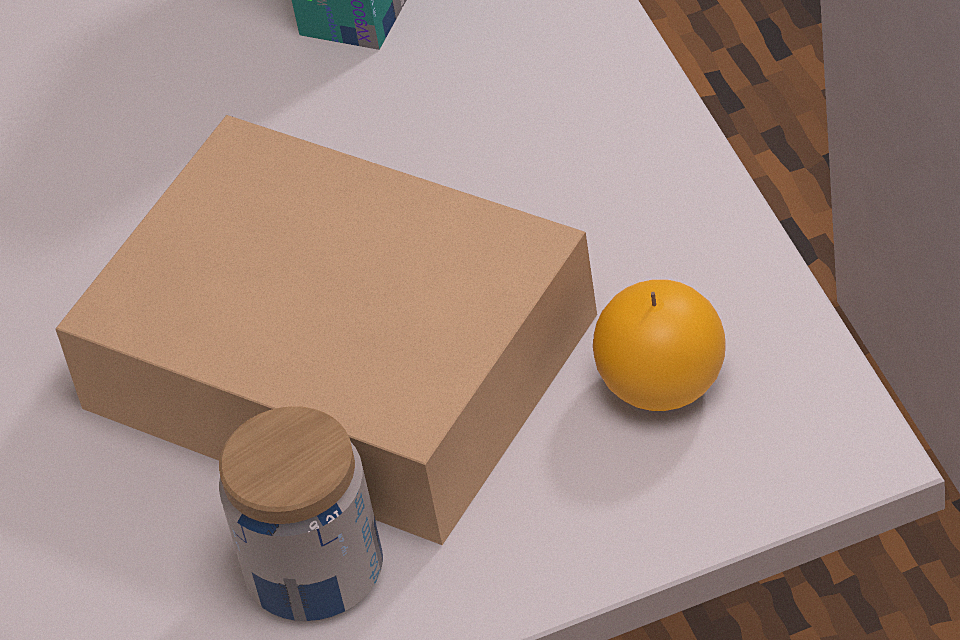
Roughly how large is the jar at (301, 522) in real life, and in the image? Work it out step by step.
Real size ≈ 12.6 cm
Opposite edges: (273, 409), (325, 617)
Size in the image = sqrt((325 - 273)^2 + (617 - 409)^2) = 214 px
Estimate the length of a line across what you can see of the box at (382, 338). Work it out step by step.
Real size ≈ 27.3 cm
Opposite edges: (125, 241), (540, 398)
Size in the image = sqrt((540 - 125)^2 + (398 - 241)^2) = 444 px
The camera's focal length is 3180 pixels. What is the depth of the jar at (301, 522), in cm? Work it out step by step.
Depth = focal length * real size / size in the image = 3180 * 12.6 / 214 = 187.2 cm
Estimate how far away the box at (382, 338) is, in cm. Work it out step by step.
Depth = focal length * real size / size in the image = 3180 * 27.3 / 444 = 195.5 cm
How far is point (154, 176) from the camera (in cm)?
209.4
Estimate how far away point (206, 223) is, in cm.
195.2
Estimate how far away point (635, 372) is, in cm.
186.5
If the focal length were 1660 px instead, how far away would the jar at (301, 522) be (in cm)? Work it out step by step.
Depth = focal length * real size / size in the image = 1660 * 12.6 / 214 = 97.7 cm
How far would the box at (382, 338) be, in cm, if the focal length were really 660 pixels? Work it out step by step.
Depth = focal length * real size / size in the image = 660 * 27.3 / 444 = 40.6 cm
